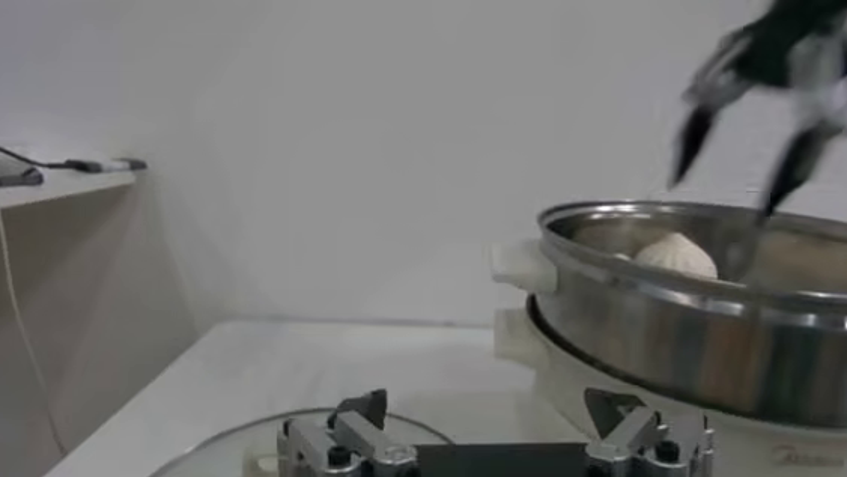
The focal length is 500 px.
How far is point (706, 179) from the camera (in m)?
0.665
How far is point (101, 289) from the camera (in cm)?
70.7
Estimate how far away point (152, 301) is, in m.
0.713
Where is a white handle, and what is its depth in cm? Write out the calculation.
Location: (522, 268)
Endpoints: (491, 266), (552, 266)
Span in the image = 552 - 491 = 61 px
Actual span ≈ 4.4 cm
Depth = focal length × actual span / span in the image = 500 × 4.4 / 61 = 36.1 cm
